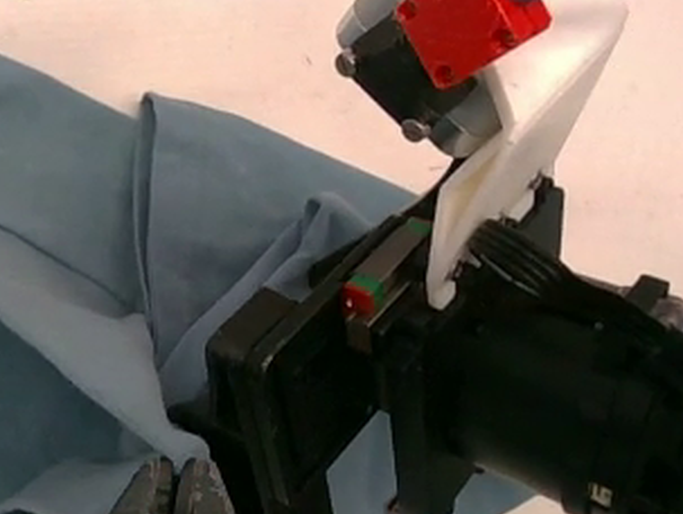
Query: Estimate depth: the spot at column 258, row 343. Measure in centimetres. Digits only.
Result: 19
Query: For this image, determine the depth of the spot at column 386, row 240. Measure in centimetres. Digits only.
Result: 21
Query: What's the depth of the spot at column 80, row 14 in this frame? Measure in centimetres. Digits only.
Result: 36
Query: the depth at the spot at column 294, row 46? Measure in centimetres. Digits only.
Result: 41
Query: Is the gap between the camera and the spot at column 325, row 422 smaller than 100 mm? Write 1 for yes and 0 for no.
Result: 0
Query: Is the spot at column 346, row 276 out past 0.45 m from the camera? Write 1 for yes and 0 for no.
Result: 0
